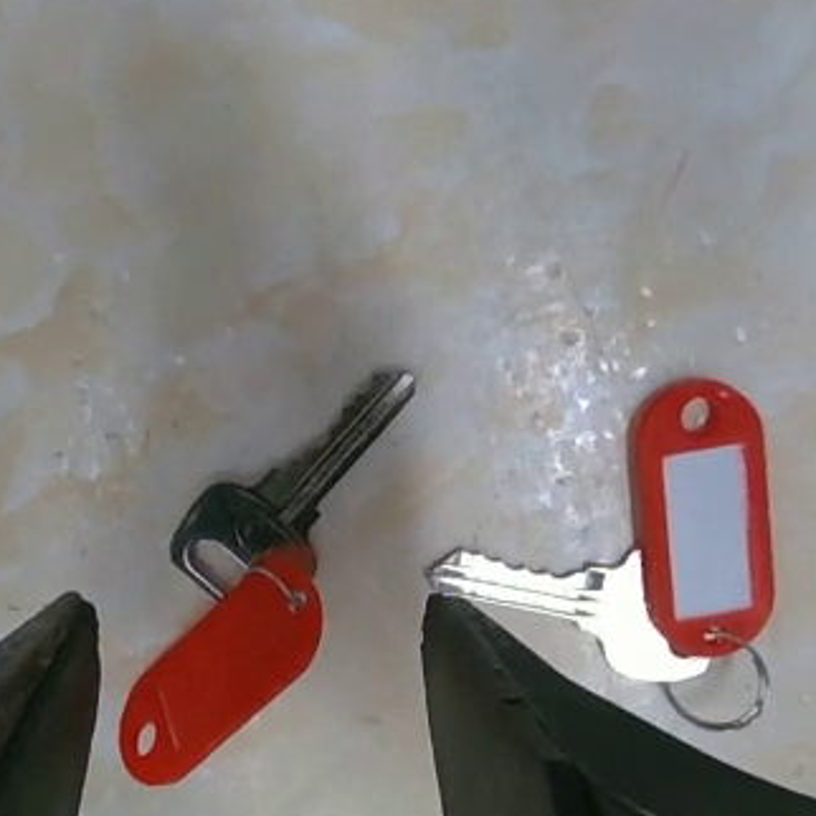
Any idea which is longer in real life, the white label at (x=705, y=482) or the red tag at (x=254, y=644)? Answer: the red tag
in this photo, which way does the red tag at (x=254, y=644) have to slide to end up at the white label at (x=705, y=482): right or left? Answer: right
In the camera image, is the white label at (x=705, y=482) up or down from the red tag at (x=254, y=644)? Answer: up
